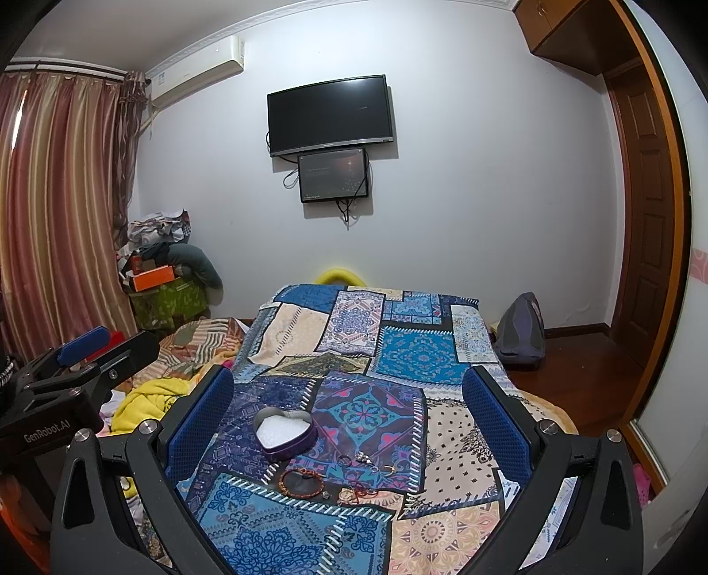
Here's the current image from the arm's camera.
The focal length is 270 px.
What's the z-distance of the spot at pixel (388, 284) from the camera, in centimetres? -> 165.4 centimetres
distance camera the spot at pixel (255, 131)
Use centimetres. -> 147.7 centimetres
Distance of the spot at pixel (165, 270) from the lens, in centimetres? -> 142.5 centimetres
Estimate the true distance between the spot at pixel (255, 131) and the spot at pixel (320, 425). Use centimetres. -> 173.2 centimetres
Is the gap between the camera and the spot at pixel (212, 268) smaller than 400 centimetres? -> Yes
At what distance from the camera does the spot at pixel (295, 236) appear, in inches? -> 65.2 inches
